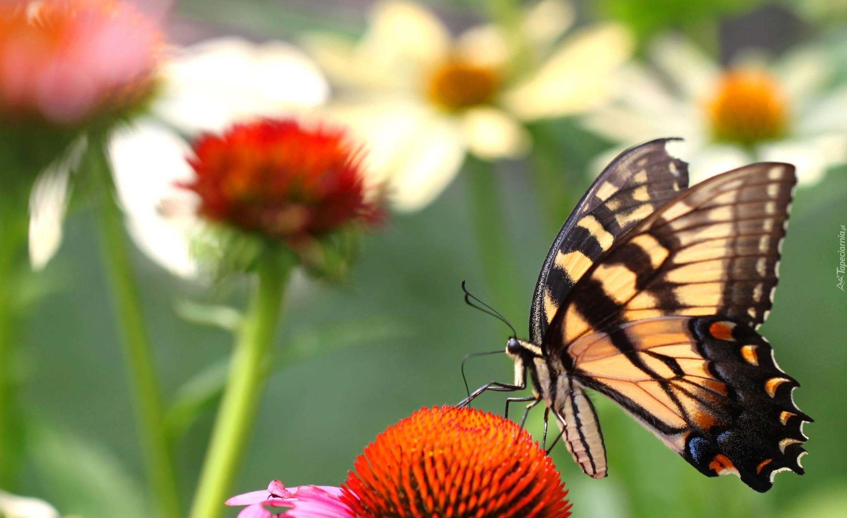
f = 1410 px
Query: Work out how far point (585, 315) is from the camera's viewpoint. [m] Tell me briefly.
Result: Point (585, 315) lies at roughly 0.239 m from the camera.
Query: How far is the butterfly at pixel (668, 317) from where the picture was taken (m)? Use a full sentence.
Result: The distance from the camera to the butterfly at pixel (668, 317) is 0.236 m.
Query: How far is point (308, 237) from where the picture was taken (m)? Tell me briefly.
Result: The scene depth at point (308, 237) is 0.245 m.
Query: Estimate the distance between the camera and point (745, 308). [m] Tell me briefly.
Result: Looking through the camera, point (745, 308) is about 0.235 m away.
Query: Give me the depth of point (666, 401). [m] Use a full sentence.
Result: In this image, the depth of point (666, 401) is roughly 0.245 m.
Query: Point (745, 308) and the butterfly at pixel (668, 317): distance (m)? Use a full sentence.
Result: The distance from point (745, 308) to the butterfly at pixel (668, 317) is 0.013 m.
